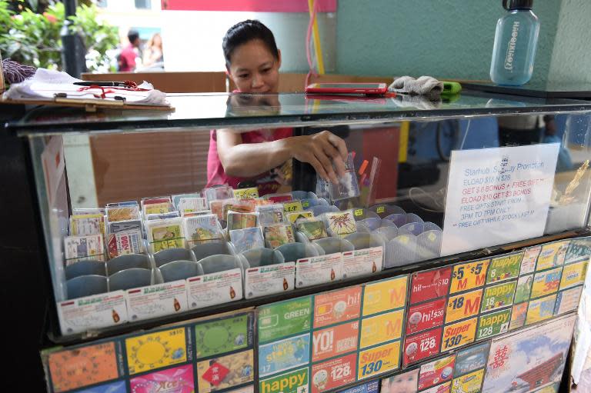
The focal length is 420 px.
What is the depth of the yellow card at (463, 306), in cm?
102.3
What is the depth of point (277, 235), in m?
0.91
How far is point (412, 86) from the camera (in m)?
1.12
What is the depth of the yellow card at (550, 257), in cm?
111.6
